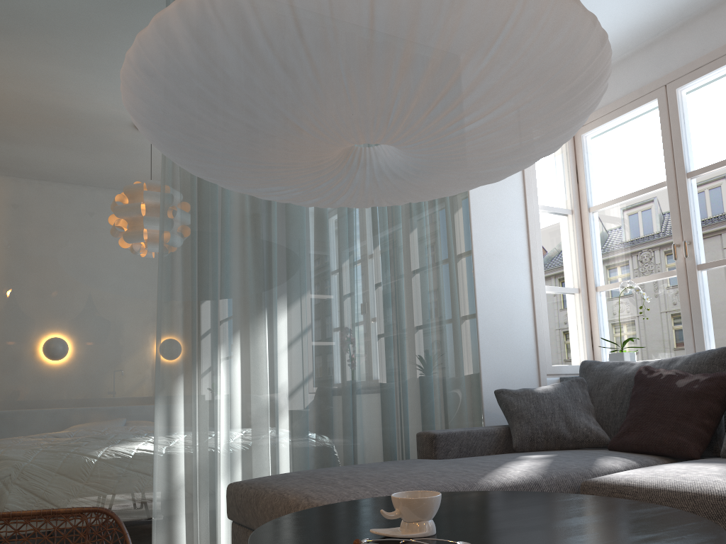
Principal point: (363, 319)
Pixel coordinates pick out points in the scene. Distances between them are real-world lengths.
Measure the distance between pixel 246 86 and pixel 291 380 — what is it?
1.71 m

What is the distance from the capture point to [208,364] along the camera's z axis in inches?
111

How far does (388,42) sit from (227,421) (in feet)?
6.26

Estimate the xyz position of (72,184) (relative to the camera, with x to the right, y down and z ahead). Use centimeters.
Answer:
(-122, -57, 264)

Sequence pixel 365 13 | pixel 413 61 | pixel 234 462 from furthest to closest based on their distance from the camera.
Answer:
1. pixel 234 462
2. pixel 413 61
3. pixel 365 13

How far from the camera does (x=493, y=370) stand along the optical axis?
363 cm

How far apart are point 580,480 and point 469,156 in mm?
1240

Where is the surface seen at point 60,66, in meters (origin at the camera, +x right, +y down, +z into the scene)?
(-1.29, -1.08, 2.67)

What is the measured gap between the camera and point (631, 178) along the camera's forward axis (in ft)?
95.8

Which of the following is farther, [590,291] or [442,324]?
[590,291]

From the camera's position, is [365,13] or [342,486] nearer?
[365,13]

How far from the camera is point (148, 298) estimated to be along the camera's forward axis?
2727 millimetres

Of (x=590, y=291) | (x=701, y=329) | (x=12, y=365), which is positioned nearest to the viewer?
(x=12, y=365)

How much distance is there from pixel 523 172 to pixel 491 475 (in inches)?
93.1

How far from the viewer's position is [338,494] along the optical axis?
1977mm

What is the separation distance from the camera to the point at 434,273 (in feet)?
11.5

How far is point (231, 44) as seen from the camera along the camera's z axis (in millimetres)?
1429

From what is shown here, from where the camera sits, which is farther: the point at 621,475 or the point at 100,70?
the point at 100,70

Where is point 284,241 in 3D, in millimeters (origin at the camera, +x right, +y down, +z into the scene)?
(-386, -384, 3085)

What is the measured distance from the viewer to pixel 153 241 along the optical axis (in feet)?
9.08

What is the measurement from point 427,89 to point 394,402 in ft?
6.55

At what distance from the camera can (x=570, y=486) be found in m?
2.25

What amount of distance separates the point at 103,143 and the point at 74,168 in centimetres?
18
